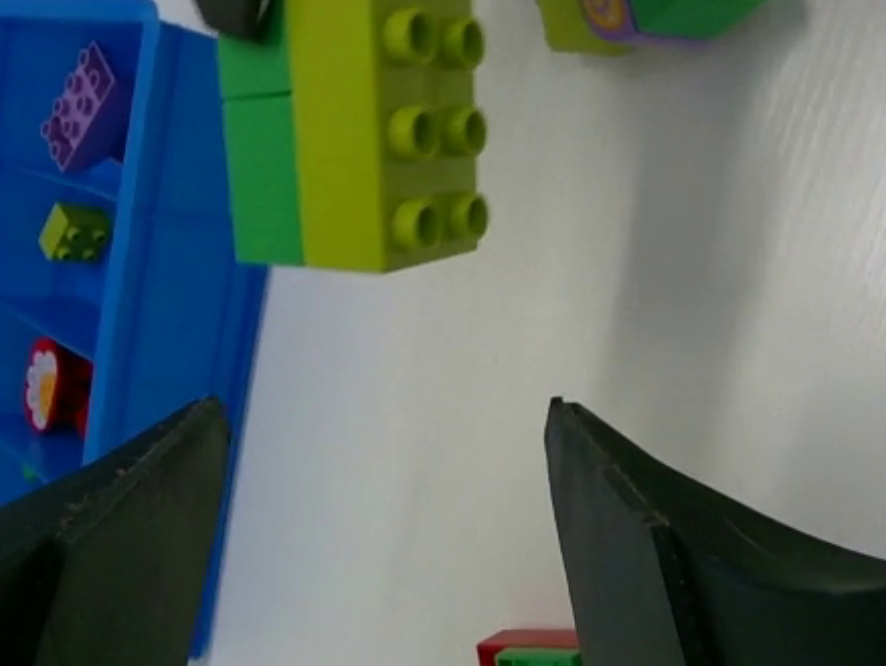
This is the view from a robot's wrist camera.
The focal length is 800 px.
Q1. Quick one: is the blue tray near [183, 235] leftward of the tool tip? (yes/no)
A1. Yes

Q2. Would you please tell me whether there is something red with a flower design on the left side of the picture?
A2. Yes, there is a red item with a white and yellow flower design on the left.

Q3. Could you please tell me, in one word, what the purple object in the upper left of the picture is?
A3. Block

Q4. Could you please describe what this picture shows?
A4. Two dark gripper fingers reach over a pale surface with colourful toy building bricks on it, next to a blue compartmented container holding more bricks.

